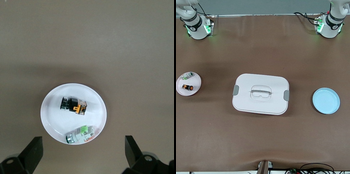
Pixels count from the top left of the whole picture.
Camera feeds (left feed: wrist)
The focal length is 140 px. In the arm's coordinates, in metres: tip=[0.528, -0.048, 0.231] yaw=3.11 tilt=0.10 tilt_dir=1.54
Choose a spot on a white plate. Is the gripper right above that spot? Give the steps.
White plate: at (59, 121)
Spot straight below the gripper: (88, 91)
Offset right in the image: about -0.085 m
Offset up in the image: about -0.091 m
Image right, in the arm's axes = (cos(yaw), sin(yaw)) = (cos(3.11), sin(3.11)) = (-1.000, 0.032)
Image up, in the arm's axes = (-sin(yaw), cos(yaw)) = (-0.032, -1.000)
Move = offset right * image right + offset up * image up = -0.085 * (-1.000, 0.032) + (-0.091) * (-0.032, -1.000) = (0.088, 0.088) m
Target = tip + move = (0.528, -0.048) + (0.088, 0.088) = (0.616, 0.040) m
Distance to move = sqrt(0.088^2 + 0.088^2) = 0.124 m
Lined up (within 0.02 m)? 0.124 >= 0.02, so no
